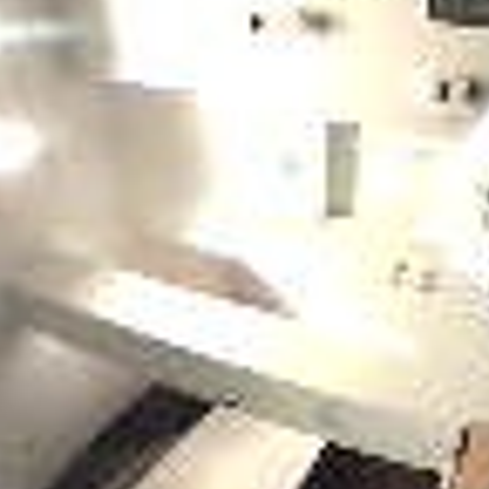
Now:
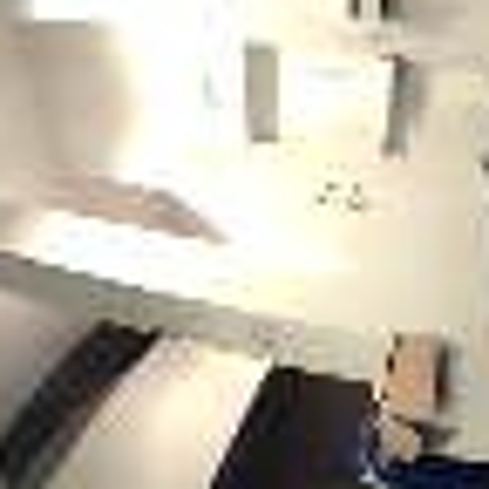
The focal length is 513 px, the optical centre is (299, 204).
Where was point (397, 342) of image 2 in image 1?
[466, 434]
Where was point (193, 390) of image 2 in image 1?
[247, 456]
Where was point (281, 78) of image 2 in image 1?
[362, 156]
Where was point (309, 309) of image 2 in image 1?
[370, 388]
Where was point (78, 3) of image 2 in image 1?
[164, 71]
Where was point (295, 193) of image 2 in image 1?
[365, 271]
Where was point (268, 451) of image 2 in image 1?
out of view
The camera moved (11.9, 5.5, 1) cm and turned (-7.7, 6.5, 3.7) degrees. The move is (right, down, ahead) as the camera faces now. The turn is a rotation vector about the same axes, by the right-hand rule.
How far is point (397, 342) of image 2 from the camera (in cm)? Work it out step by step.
Same point in image 1: (466, 434)
Lens distortion: too large to triangulate
Estimated depth ~ 267.0 cm
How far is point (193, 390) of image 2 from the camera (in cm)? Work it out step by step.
Same point in image 1: (247, 456)
Lens distortion: too large to triangulate
Estimated depth ~ 464.5 cm
